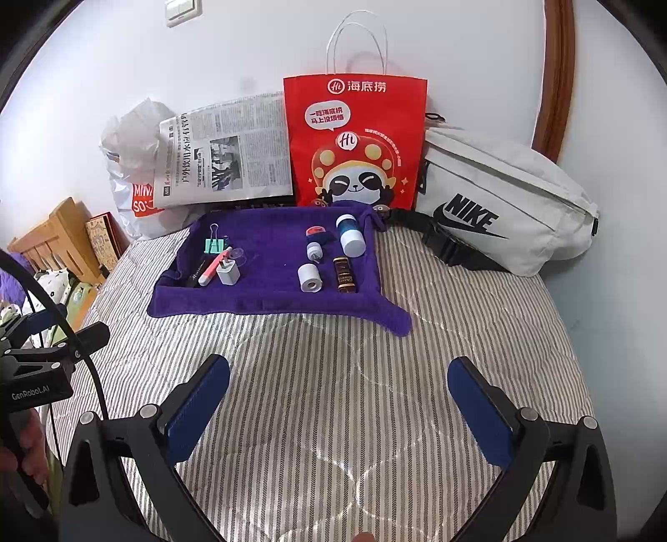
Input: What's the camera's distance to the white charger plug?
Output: The white charger plug sits about 14.0 in away.
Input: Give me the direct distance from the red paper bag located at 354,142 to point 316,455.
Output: Looks like 17.5 in.
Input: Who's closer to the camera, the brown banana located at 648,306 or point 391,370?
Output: I can't see the brown banana here.
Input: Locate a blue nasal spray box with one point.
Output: I can't spot any blue nasal spray box.
